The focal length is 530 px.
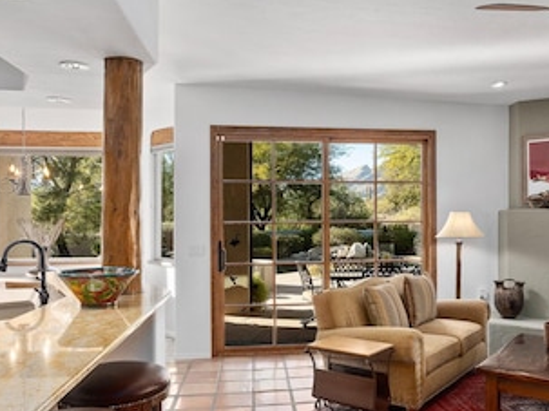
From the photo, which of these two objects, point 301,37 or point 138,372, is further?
point 301,37

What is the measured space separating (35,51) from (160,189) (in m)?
3.88

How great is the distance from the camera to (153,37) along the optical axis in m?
3.04

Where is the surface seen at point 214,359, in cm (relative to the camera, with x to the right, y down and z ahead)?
(-56, 152, 517)

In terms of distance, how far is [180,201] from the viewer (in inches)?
210

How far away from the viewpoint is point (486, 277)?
5.61 m

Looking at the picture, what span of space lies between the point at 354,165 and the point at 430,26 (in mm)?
2169

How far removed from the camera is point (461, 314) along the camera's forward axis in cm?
456

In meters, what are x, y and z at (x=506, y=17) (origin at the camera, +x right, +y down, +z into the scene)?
(1.50, -1.20, 3.40)

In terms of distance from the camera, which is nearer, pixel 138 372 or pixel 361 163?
pixel 138 372

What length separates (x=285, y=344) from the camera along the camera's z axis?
17.7 ft

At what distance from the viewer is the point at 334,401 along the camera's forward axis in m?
3.38

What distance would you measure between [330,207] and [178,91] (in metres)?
1.89

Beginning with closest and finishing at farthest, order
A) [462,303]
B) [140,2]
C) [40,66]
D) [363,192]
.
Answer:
[140,2], [40,66], [462,303], [363,192]

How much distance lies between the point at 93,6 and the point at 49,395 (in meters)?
1.70

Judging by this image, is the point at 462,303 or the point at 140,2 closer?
the point at 140,2

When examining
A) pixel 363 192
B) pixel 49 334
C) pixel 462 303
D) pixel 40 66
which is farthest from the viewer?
pixel 363 192

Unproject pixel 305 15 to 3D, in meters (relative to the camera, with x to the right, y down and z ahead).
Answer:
(0.22, -1.21, 3.54)

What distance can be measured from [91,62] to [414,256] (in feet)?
12.5

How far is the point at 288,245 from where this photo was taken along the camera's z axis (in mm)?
5514

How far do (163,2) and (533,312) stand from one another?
176 inches

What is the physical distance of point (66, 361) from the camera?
1588 millimetres

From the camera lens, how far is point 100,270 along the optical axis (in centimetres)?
260
